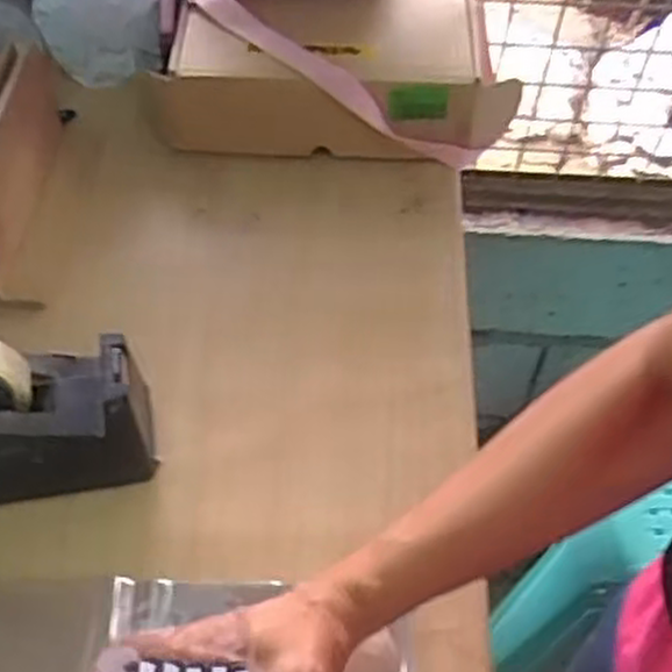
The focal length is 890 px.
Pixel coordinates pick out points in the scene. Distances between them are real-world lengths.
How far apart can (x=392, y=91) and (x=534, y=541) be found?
0.46m

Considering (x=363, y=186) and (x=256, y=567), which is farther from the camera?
(x=363, y=186)

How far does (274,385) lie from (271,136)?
25.5 cm

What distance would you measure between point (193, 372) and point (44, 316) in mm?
128

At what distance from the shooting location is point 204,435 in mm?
651

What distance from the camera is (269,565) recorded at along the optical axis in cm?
57.9

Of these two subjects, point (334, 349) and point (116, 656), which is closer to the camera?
point (116, 656)

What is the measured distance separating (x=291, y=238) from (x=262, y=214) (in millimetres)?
37

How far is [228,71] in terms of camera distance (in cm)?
78.9

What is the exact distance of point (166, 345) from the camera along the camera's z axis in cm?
70.2

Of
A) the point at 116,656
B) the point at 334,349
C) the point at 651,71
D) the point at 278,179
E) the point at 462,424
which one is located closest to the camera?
the point at 116,656

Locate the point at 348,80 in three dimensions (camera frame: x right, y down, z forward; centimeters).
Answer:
(1.0, -22.7, 79.3)

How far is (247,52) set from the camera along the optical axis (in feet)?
2.63

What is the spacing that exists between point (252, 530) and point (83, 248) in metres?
0.29

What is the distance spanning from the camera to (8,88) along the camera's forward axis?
2.413 feet

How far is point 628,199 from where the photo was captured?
1.33 meters

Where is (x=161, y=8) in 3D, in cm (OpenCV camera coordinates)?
(-16.8, -31.4, 84.4)

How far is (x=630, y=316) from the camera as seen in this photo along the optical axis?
1.42m

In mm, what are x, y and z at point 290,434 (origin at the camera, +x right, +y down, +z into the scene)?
(-34, 72, 655)

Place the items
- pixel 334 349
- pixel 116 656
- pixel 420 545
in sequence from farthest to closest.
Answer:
pixel 334 349
pixel 420 545
pixel 116 656

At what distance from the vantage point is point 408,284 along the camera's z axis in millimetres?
767

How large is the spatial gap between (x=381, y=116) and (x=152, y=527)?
420 millimetres

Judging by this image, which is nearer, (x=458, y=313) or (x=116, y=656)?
(x=116, y=656)
